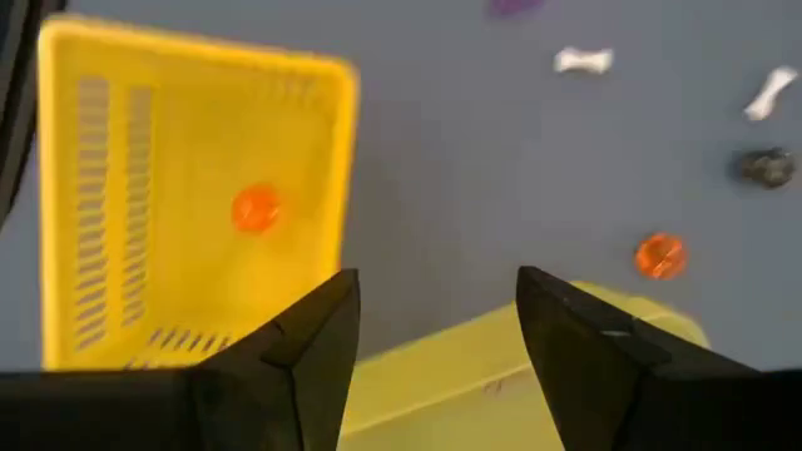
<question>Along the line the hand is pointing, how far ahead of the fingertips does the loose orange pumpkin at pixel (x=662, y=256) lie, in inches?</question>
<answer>Close to 3.8in.</answer>
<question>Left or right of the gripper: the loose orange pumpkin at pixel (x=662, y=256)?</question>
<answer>The answer is right.</answer>
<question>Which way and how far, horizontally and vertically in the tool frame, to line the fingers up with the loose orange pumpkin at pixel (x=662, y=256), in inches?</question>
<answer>You'd move 5.0in right and 1.3in down.</answer>
